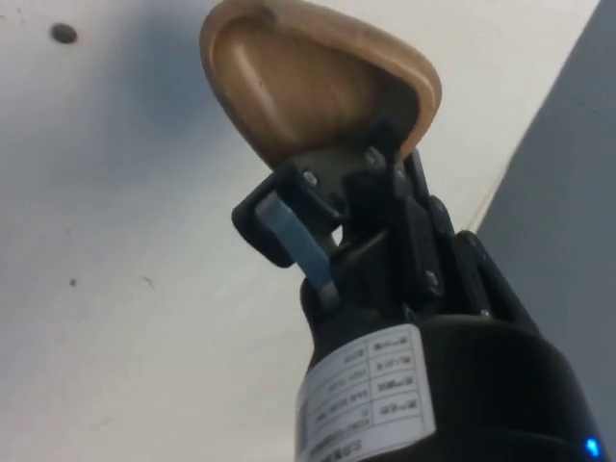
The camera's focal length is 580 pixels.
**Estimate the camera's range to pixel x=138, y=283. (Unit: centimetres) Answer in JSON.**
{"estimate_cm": 35.7}

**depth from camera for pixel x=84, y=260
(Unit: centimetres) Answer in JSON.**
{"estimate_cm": 32.8}

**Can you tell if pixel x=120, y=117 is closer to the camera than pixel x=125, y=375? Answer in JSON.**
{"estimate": true}

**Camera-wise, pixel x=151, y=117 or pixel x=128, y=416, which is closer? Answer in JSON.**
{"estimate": "pixel x=151, y=117"}

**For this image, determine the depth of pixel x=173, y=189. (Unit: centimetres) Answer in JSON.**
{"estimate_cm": 32.6}

